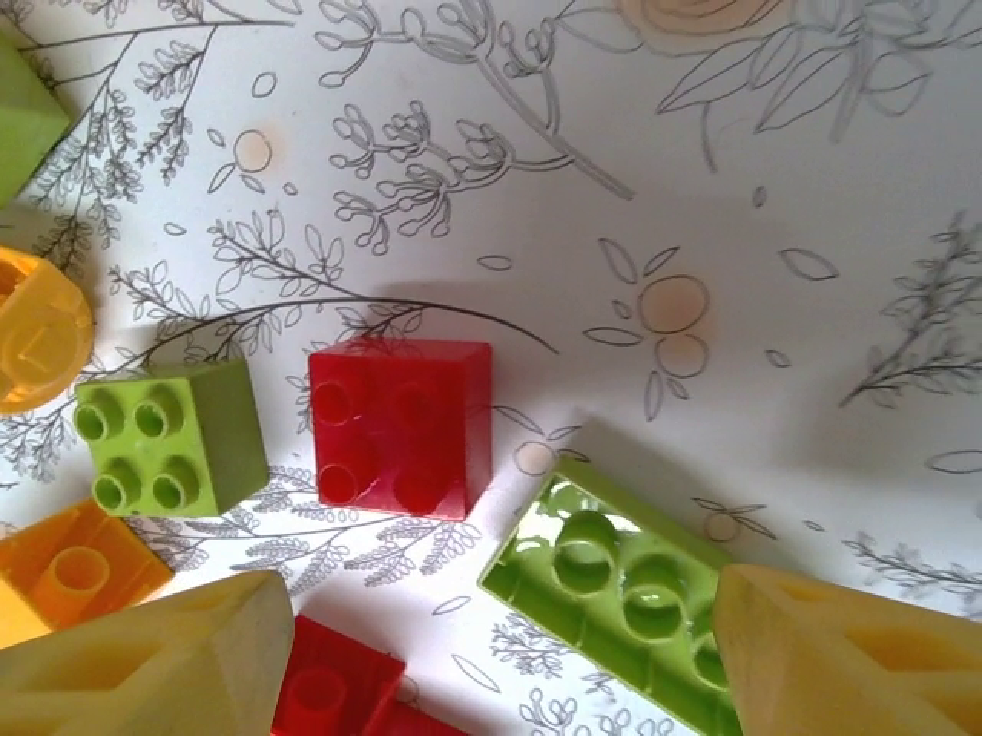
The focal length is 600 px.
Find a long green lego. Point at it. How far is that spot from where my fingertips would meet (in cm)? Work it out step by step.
Where the fingertips would meet: at (503, 595), depth ≈ 9.3 cm
Long green lego: at (622, 591), depth ≈ 12.2 cm
Ahead = object depth - fingertip depth = 12.2 - 9.3 = 2.9 cm
Right of the fingertips ≈ 2.5 cm
Down from the fingertips ≈ 1.0 cm
Total distance = sqrt(ahead^2 + right^2 + down^2) = sqrt(2.9^2 + 2.5^2 + 1.0^2) = 4.0 cm
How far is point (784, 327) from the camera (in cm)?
11.0
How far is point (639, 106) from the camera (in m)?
0.108
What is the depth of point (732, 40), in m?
0.102
